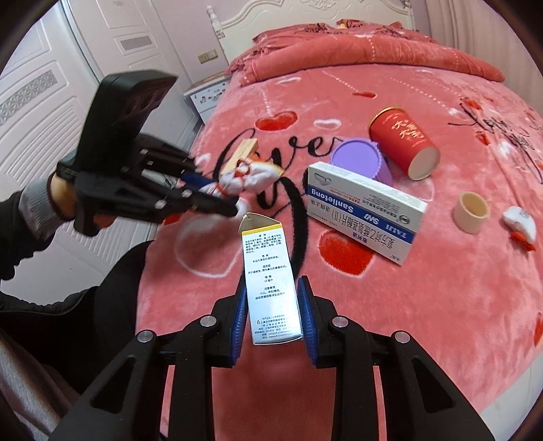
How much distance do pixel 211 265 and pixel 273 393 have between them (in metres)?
0.140

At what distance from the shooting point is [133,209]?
129 millimetres

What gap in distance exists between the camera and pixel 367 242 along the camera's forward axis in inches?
6.84

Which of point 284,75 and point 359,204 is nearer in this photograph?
point 359,204

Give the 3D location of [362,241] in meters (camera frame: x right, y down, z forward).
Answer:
(0.084, 0.010, 0.177)

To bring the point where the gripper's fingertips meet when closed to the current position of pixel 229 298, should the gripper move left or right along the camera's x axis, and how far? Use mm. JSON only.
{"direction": "left", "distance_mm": 21}

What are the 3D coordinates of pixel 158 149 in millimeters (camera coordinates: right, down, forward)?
(-116, -83, 184)

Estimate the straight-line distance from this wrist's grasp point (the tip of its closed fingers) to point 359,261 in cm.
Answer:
9.1

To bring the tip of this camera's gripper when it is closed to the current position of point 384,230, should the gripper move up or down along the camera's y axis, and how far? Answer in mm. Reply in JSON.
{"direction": "up", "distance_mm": 37}

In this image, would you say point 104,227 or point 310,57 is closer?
point 104,227

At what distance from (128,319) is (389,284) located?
297 millimetres

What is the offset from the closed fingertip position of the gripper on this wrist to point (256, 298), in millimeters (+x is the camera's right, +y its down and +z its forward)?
(-8, -2, -26)

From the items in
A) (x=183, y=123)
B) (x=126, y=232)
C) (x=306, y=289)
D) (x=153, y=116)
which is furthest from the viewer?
(x=183, y=123)

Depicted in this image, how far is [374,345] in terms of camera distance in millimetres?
66

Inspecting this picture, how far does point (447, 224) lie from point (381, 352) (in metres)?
0.182

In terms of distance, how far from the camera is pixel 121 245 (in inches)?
28.77

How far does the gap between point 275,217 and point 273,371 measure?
157mm

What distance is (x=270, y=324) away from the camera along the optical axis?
0.313 feet

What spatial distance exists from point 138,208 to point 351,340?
0.152 metres

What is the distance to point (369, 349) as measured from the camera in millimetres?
61

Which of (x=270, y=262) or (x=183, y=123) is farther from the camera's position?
(x=183, y=123)

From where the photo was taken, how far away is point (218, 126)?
0.446m

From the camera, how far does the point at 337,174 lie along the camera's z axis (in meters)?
0.168

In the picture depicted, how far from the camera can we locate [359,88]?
410mm

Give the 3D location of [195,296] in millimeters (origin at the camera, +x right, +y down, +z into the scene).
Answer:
(-75, 67, 194)

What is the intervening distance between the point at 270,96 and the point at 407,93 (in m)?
0.369

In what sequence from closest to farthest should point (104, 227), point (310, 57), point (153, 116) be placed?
point (104, 227) < point (310, 57) < point (153, 116)
